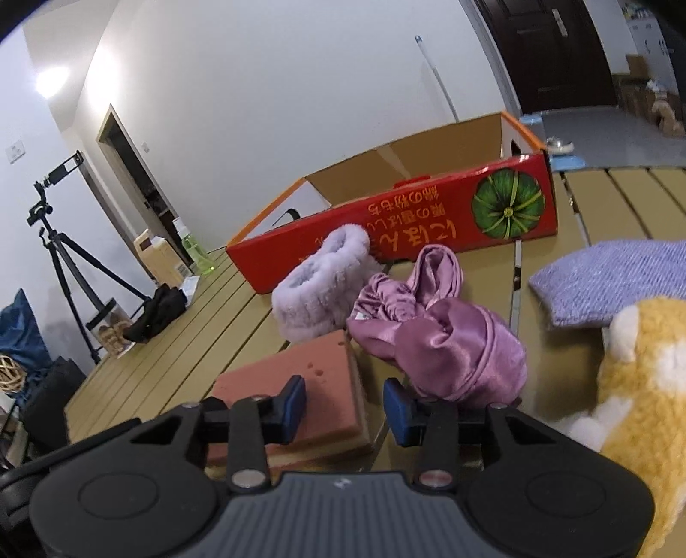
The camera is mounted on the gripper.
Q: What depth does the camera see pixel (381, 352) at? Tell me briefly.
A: The estimated depth of pixel (381, 352) from the camera is 6 in.
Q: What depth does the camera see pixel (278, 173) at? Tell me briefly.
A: The estimated depth of pixel (278, 173) from the camera is 73 in.
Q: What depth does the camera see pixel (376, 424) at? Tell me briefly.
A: The estimated depth of pixel (376, 424) from the camera is 6 in.
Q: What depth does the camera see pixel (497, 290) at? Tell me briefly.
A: The estimated depth of pixel (497, 290) from the camera is 8 in.
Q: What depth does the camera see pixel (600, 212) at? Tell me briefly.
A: The estimated depth of pixel (600, 212) from the camera is 8 in.
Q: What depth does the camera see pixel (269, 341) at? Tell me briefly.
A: The estimated depth of pixel (269, 341) from the camera is 11 in.
